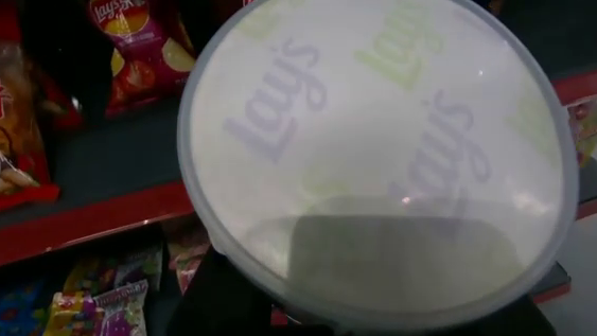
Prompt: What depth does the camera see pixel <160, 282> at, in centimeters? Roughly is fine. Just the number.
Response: 76

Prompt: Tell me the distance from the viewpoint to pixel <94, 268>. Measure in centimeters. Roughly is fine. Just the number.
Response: 81

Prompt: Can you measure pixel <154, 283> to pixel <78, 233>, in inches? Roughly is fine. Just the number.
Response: 16

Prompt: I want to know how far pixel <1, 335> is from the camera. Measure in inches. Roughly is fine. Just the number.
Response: 29

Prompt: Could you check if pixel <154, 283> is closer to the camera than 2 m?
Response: yep

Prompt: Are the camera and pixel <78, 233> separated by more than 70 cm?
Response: nope

